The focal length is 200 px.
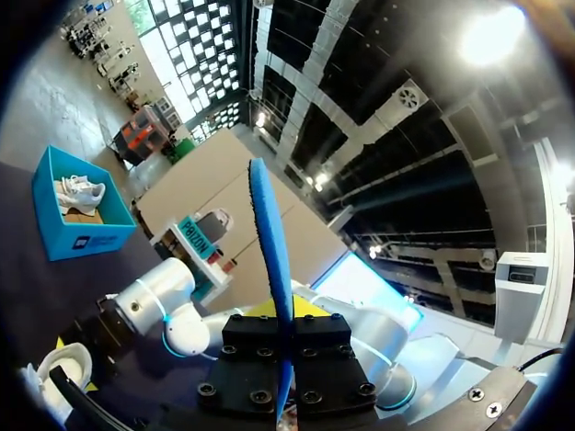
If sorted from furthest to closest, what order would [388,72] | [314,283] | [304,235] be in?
[388,72] → [304,235] → [314,283]

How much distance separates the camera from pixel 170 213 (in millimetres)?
2072

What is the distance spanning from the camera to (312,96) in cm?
460.7

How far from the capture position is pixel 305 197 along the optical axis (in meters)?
8.220

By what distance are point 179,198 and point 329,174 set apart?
5389 millimetres

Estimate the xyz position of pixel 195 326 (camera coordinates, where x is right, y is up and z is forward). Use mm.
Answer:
(-192, -229, 323)

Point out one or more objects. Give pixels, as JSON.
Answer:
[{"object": "insole", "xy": [271, 263]}, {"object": "sneaker", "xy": [83, 195]}]

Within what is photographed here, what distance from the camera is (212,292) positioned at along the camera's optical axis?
152.6cm

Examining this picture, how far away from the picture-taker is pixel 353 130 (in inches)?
173.81

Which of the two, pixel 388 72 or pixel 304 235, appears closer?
pixel 304 235

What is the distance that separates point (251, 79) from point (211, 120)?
2395 millimetres

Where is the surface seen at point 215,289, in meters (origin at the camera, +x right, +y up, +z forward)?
(-0.629, -0.647, 1.533)

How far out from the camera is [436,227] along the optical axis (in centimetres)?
414.7

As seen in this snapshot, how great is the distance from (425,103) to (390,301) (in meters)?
3.561

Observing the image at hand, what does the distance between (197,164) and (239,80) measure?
6802mm

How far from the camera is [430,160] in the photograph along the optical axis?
332.8cm

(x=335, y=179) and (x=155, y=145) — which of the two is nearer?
(x=155, y=145)

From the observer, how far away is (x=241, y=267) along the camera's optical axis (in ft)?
6.612
